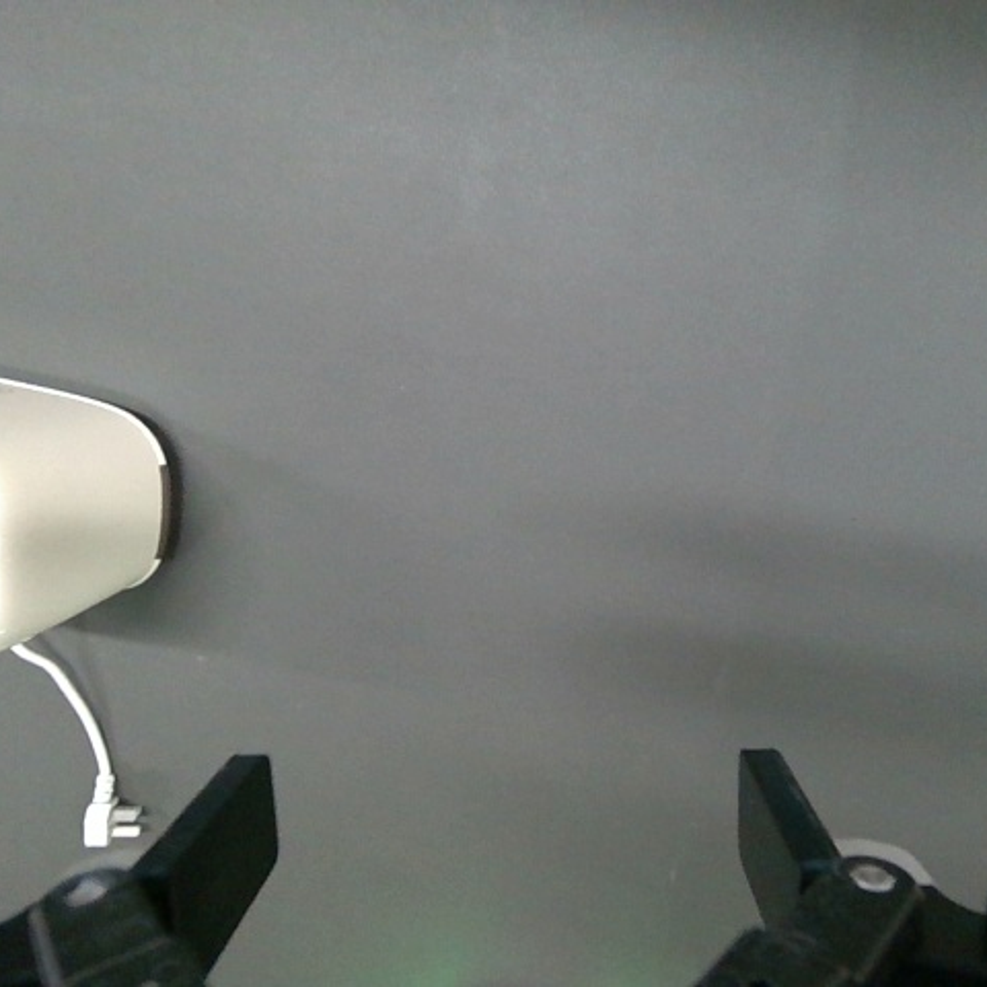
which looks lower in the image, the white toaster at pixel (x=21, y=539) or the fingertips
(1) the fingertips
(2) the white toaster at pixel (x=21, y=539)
1
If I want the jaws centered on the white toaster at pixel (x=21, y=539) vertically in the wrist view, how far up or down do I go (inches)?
up by 0.7 inches
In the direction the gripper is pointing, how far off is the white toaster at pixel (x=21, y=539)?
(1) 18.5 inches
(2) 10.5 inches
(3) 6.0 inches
2
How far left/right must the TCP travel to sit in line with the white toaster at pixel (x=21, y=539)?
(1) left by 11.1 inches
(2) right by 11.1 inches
1
